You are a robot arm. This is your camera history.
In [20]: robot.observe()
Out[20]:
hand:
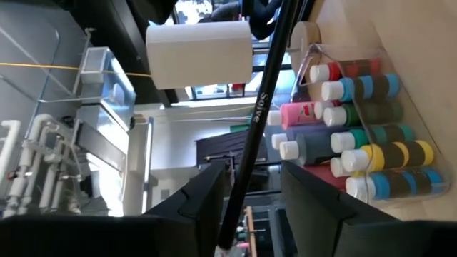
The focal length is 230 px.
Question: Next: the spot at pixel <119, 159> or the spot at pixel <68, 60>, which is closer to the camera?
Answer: the spot at pixel <68, 60>

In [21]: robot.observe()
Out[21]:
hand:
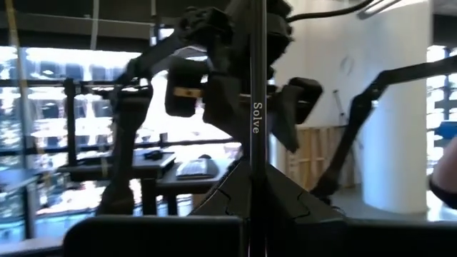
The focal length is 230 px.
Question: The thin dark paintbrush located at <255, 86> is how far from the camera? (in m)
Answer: 0.09m

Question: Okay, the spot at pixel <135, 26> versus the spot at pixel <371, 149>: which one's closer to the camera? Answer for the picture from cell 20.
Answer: the spot at pixel <371, 149>

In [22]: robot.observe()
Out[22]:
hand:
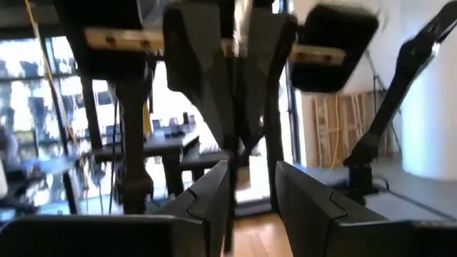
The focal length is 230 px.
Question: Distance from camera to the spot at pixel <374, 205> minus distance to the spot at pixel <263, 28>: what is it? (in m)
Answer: 2.20m

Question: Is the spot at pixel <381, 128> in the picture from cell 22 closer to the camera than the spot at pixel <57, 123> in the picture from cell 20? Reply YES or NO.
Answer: YES

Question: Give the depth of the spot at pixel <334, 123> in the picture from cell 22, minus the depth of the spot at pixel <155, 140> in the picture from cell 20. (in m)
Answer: -1.36m

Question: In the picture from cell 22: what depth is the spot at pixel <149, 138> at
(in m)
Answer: 1.16m

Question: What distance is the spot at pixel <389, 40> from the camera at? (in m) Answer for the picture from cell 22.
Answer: 3.11m

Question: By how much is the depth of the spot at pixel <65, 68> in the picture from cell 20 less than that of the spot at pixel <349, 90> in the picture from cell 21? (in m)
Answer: 0.78m

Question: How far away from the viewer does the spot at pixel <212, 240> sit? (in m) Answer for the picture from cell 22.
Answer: 0.07m

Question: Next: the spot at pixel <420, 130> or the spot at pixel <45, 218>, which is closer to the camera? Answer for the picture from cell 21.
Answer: the spot at pixel <45, 218>

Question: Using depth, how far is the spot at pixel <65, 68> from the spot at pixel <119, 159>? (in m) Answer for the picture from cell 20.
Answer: 1.37m

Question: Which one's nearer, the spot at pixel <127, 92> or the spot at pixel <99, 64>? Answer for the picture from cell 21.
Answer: the spot at pixel <127, 92>

